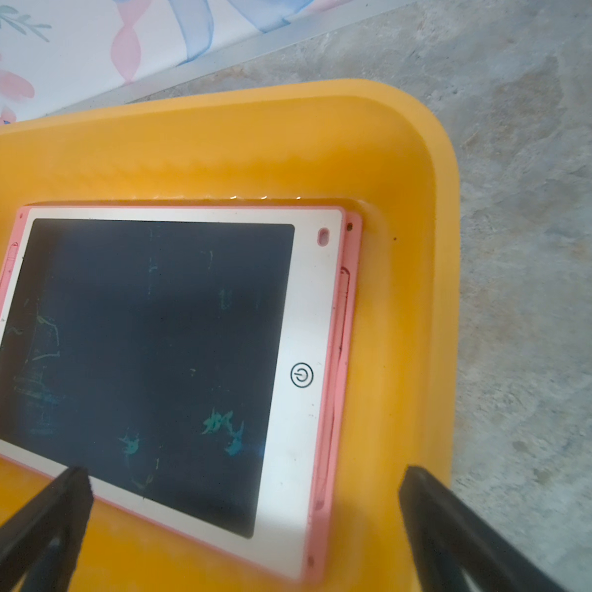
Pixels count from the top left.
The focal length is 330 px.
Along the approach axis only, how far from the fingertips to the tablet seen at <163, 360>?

11.1 centimeters

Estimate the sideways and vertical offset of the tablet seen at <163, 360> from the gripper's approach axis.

left 5.9 centimeters and down 4.2 centimeters

